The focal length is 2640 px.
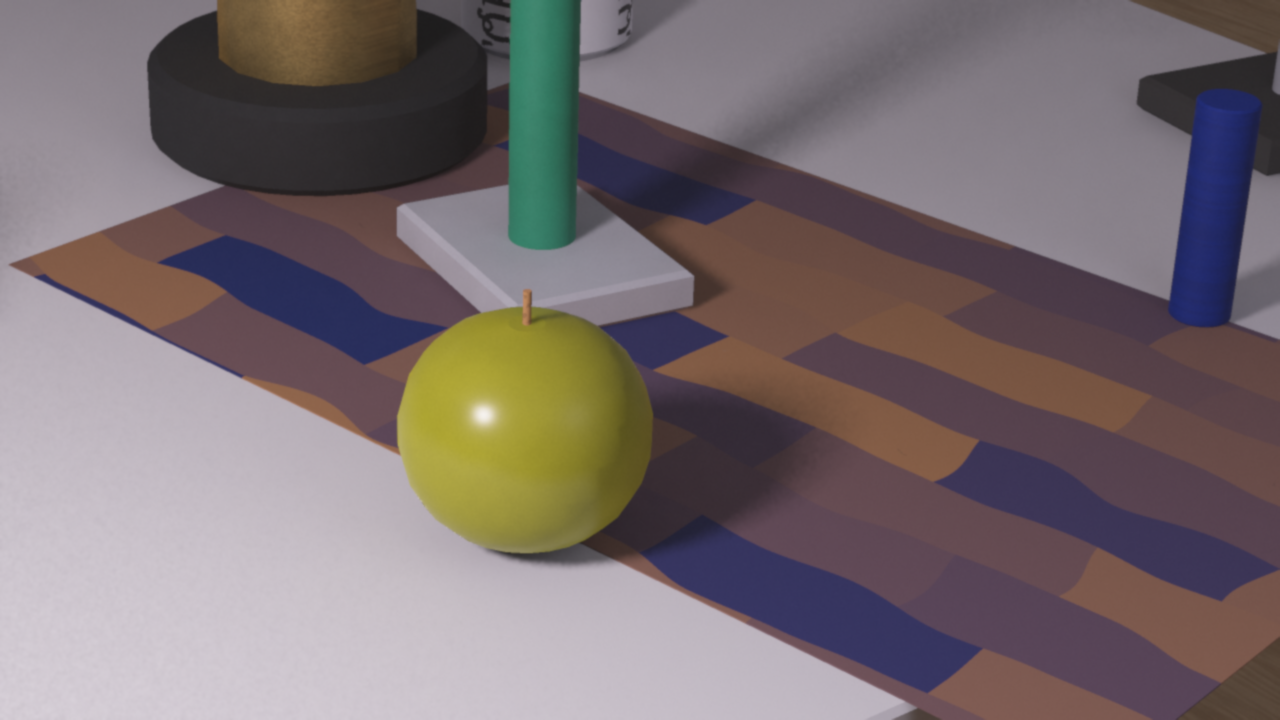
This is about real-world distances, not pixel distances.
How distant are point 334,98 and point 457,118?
0.162 feet

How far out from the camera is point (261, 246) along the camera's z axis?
94.6cm

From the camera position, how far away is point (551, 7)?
2.872 feet

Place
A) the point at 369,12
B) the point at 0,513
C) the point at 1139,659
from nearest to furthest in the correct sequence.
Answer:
1. the point at 1139,659
2. the point at 0,513
3. the point at 369,12

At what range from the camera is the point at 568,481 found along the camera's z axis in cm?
72.9

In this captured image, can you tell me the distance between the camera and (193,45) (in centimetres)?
102.7

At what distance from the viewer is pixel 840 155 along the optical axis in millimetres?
1041

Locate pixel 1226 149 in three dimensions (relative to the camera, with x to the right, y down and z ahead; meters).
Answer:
(0.195, -0.070, 0.881)

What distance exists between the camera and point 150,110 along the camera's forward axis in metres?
1.02

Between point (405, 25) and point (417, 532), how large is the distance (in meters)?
0.29

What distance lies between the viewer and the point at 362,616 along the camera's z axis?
732mm

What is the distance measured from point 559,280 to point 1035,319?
0.17 meters

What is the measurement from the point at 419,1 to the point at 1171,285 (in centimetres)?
41.4

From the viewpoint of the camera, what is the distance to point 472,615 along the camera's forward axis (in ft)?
2.41

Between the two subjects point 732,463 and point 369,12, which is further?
point 369,12

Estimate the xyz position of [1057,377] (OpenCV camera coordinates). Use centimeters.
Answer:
(13.8, 0.6, 87.4)

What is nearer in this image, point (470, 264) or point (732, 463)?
point (732, 463)

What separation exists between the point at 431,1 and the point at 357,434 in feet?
1.33

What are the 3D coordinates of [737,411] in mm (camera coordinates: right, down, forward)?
(31, 16, 846)

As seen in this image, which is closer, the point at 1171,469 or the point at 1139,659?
the point at 1139,659

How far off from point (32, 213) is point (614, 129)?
0.23 metres

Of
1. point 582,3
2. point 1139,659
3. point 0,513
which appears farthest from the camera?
point 582,3

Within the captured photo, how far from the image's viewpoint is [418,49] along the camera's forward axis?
1031 mm
